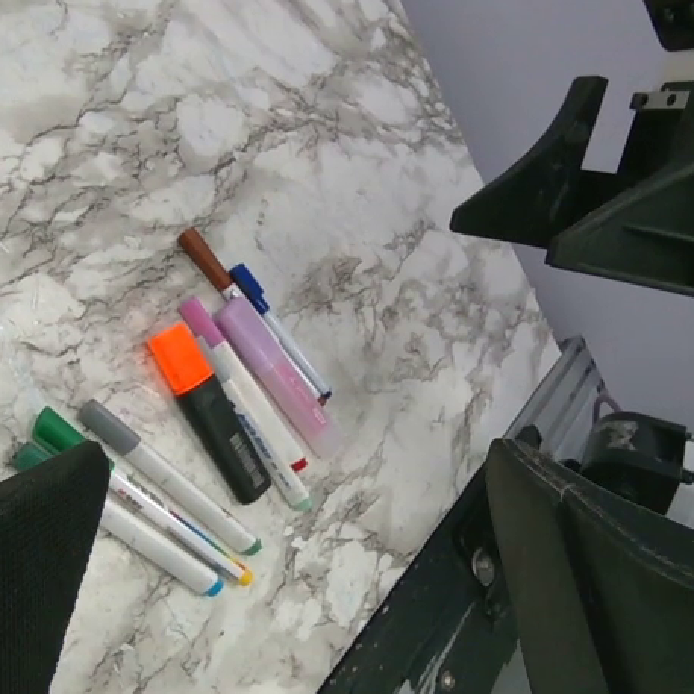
Prompt: how far is the grey cap at (100,420) in front of gripper along the direction its pointing
Measure in mm. No need to be exact.
Response: approx. 104 mm

Prompt: How far do I need to slide sideways to line up with the grey cap at (100,420)? Measure in mm. No need to be exact.
Response: left 101 mm

Prompt: Is the gripper currently to the right of the orange cap at (176,349), so that it must move left?
Response: yes

Prompt: What is the depth gap between the gripper fingertips and the orange cap at (176,349), along the approach direction only? Measure in mm. No need to be exact.
Response: approx. 154 mm

